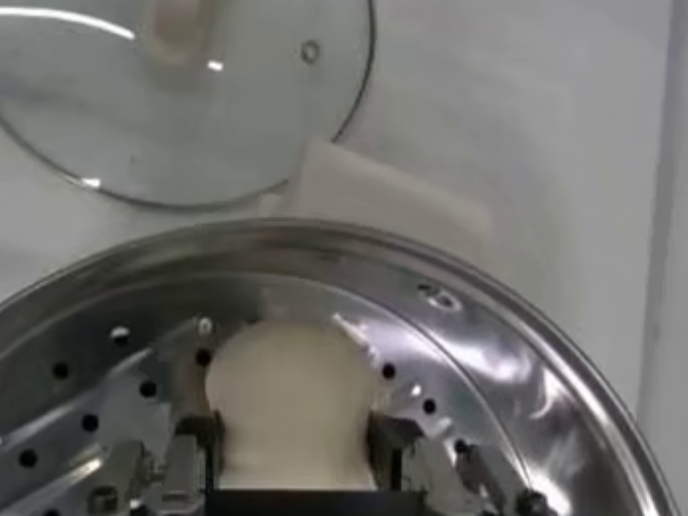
How far from the camera would you say the spot at column 663, row 137 is? Give it in mm. A rough figure will do. Just the number.
568
How far from the camera would you say the spot at column 234, row 62 is? Give it in mm. A rough figure will do. Just the number.
419
How far from the camera would you say the spot at column 501, row 497 is? Give it in mm. A rough figure will do. Just the number.
163
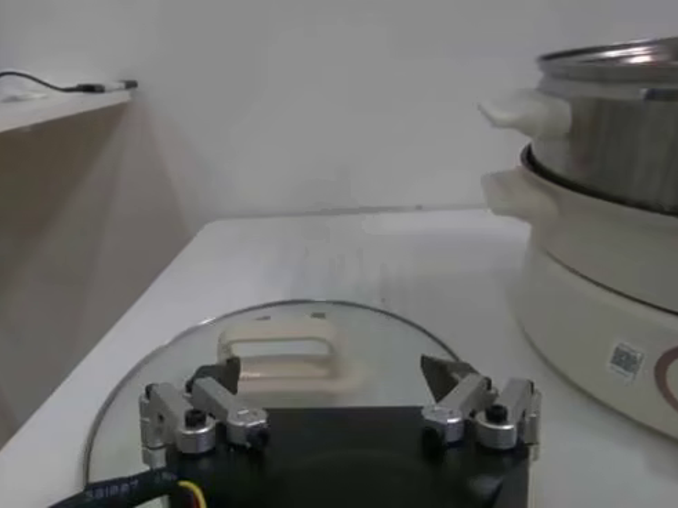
How far from the camera would you say the lid seen at column 401, row 333 is? Give it in mm. A rough figure will do. Just the number.
408
How far from the camera would you say the spot at column 477, row 340 is? Give it in mm. A rough figure will do. Just the number.
402
How far from the camera would you say the spot at column 348, row 323 is? Give it in mm. A rough figure will do. Just the number.
425
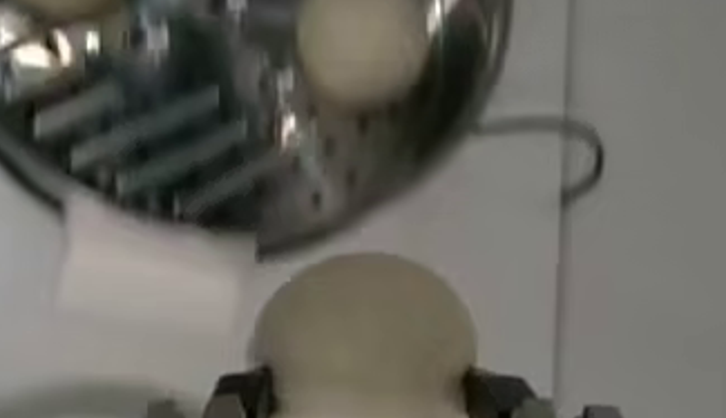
How far from the camera would you say the spot at column 126, row 387 is? Give it in mm. A rough figure will do. Just the number.
480
How far from the camera would you say the spot at column 88, row 83 is? Give it in mm. A rough figure will do. Just the number.
378
How far from the camera would you say the spot at column 724, row 358 is? Give it in mm. A rough figure will do. Just the number.
647
